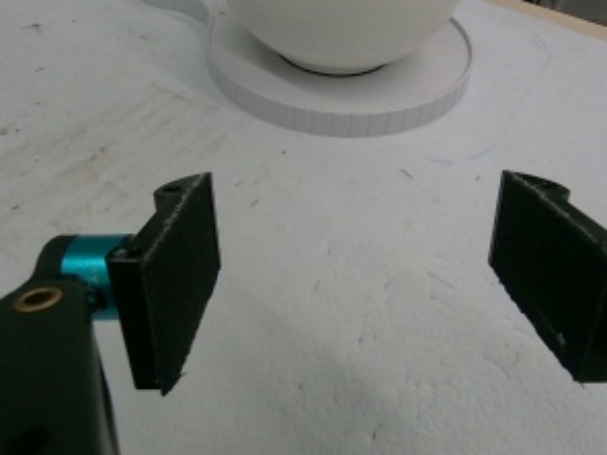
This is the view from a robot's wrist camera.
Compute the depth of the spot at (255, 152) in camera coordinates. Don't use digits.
nine inches
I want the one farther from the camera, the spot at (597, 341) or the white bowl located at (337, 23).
the white bowl located at (337, 23)
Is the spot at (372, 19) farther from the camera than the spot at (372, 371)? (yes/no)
yes
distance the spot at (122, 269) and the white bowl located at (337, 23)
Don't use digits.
seven inches
